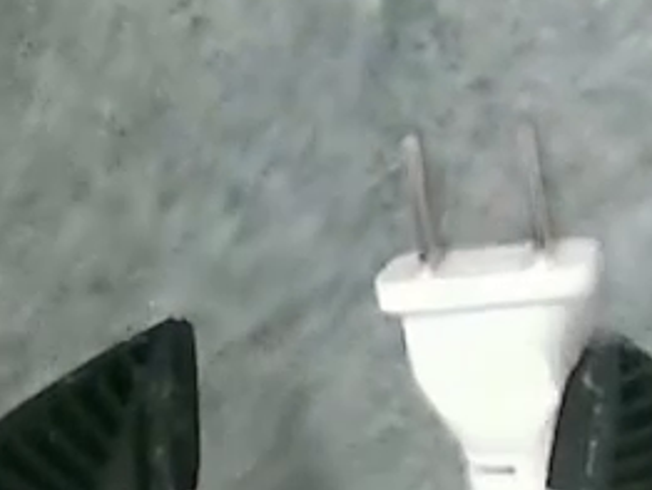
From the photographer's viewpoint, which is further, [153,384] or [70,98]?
[70,98]

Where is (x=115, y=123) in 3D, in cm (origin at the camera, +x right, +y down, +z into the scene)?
(-2.9, -1.6, 15.0)

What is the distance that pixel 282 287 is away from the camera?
149 mm

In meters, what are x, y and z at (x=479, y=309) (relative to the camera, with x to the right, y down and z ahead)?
(0.018, 0.007, 0.132)

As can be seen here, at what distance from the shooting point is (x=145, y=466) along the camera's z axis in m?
0.119

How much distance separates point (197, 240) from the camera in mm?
151

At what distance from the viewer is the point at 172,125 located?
0.148m

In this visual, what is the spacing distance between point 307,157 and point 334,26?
1.7 cm

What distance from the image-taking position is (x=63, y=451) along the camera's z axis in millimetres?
103

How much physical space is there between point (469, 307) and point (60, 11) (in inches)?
2.64

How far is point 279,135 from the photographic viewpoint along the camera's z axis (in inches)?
5.69

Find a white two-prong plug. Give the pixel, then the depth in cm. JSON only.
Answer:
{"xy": [493, 342], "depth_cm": 13.1}

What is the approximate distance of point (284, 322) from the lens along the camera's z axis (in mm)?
150

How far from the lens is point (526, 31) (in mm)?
133

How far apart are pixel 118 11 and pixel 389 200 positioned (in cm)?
4.4

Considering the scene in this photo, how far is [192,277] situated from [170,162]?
0.052ft

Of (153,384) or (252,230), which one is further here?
(252,230)
